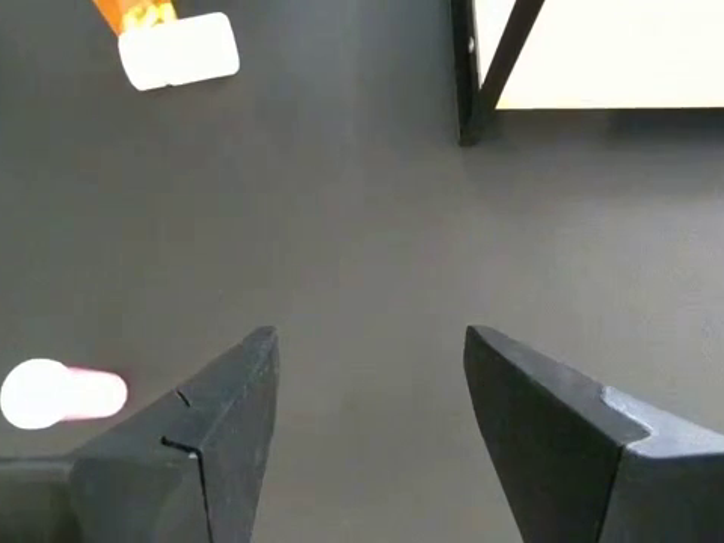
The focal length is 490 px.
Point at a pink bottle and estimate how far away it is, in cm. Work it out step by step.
Pixel: (61, 395)
Opposite edges: (63, 364), (63, 421)
Apparent size = 421 - 364 = 57 px
Physical size ≈ 2.3 cm
Depth = focal length * physical size / apparent size = 490 * 2.3 / 57 = 19.8 cm
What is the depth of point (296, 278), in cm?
26.4
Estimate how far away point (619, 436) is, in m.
0.060
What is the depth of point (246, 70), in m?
0.299
